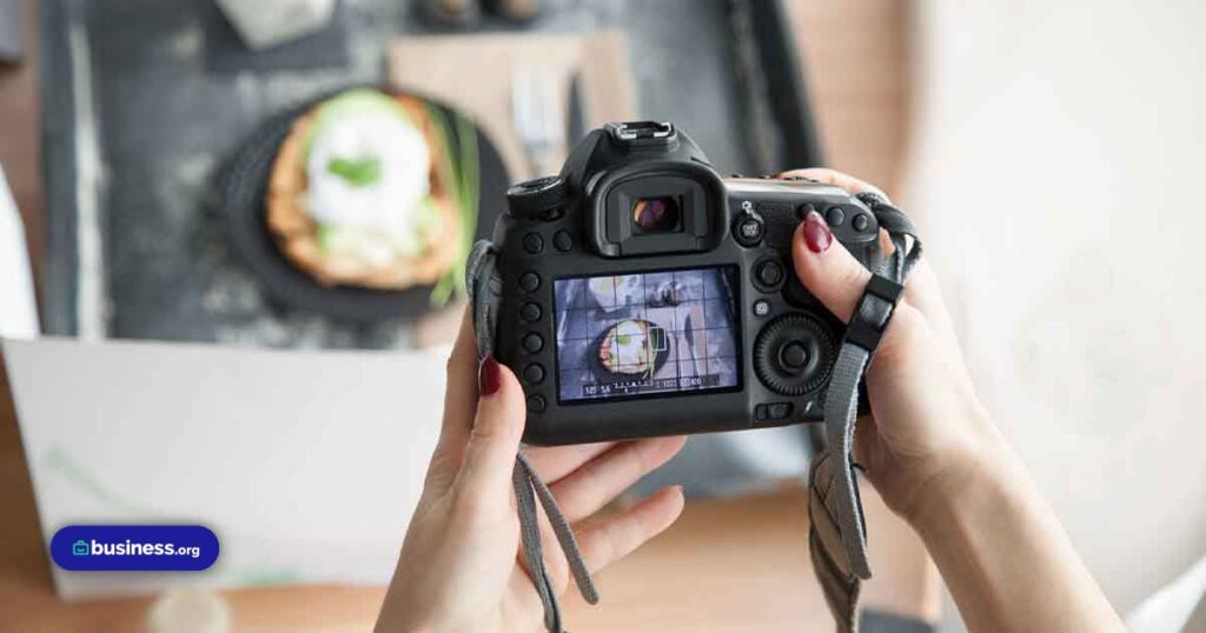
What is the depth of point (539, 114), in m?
1.108
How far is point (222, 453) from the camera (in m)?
0.713
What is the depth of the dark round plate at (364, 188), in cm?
105.5
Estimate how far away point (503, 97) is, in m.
1.143
